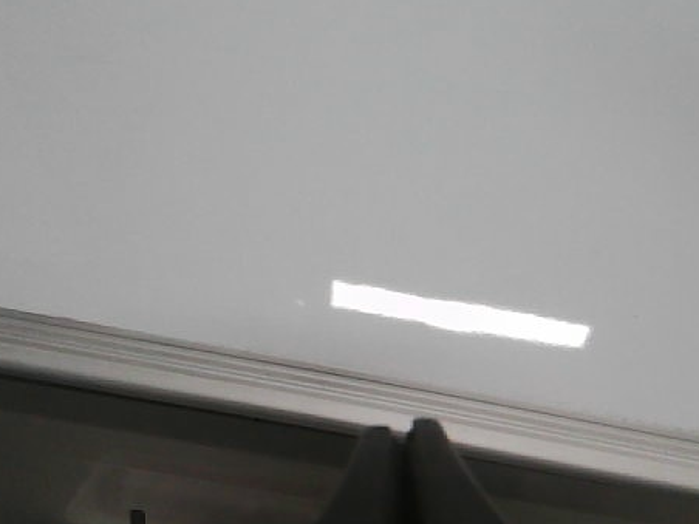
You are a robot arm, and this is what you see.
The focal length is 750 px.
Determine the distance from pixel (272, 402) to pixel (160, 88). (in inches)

Approximately 4.6 inches.

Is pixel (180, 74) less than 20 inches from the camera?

Yes

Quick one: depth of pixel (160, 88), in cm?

About 27.6 centimetres.

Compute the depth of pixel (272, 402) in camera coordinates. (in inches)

That's 9.9 inches.

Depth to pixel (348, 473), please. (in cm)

Approximately 9.6 centimetres.

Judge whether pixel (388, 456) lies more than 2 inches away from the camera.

Yes

